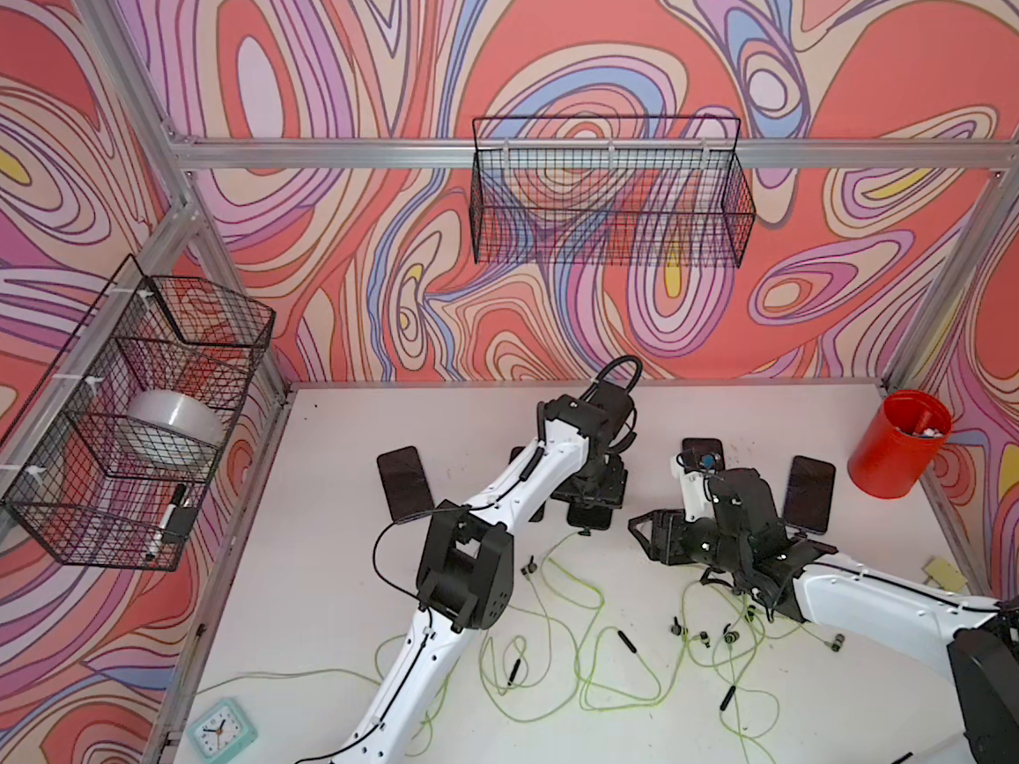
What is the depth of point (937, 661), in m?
0.50
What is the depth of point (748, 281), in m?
1.11
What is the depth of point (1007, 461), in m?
0.97
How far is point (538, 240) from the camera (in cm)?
103.9
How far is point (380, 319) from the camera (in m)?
1.15
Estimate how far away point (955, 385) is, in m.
1.10
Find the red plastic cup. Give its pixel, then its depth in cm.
(908, 429), 102.9 cm
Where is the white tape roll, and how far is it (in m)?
(160, 421), 0.743 m
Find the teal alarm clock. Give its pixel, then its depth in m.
(223, 731), 0.815 m
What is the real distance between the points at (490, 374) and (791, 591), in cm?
76.5
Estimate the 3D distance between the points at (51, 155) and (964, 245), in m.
1.24
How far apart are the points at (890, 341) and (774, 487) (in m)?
0.39
